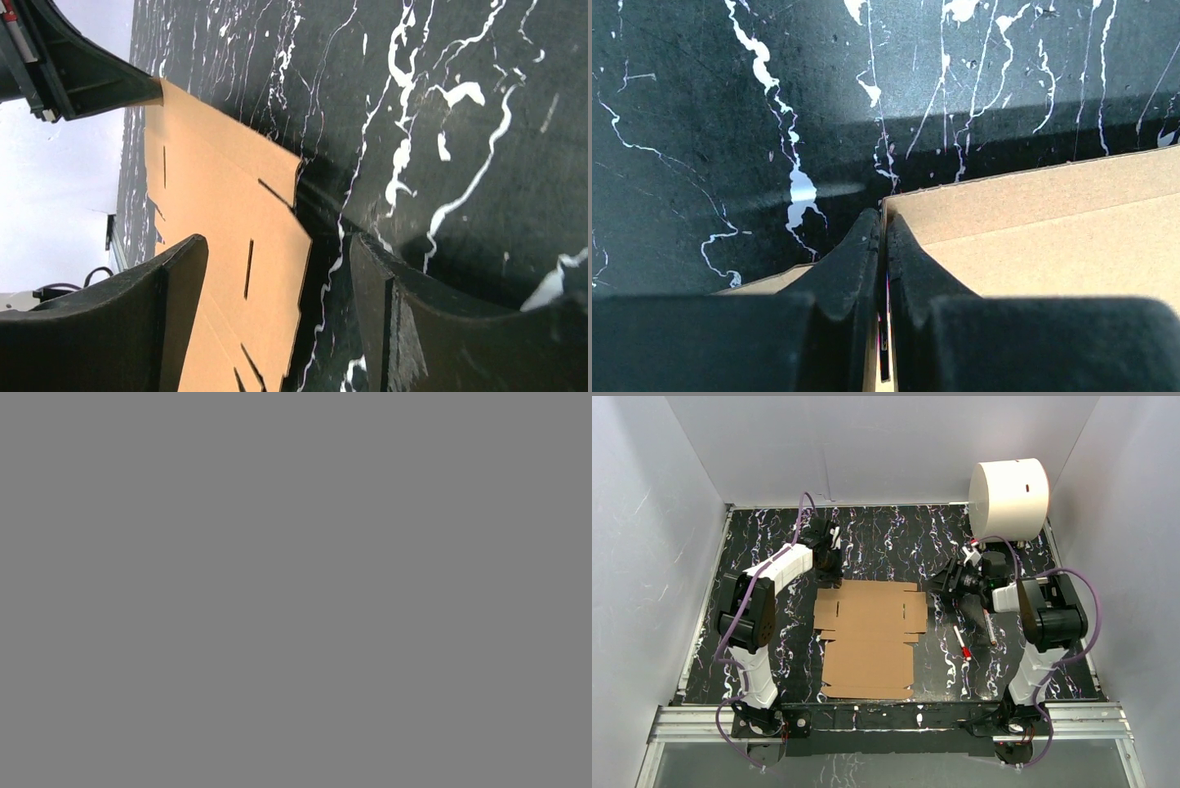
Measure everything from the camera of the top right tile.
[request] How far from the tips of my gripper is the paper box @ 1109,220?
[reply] 4.3 in.
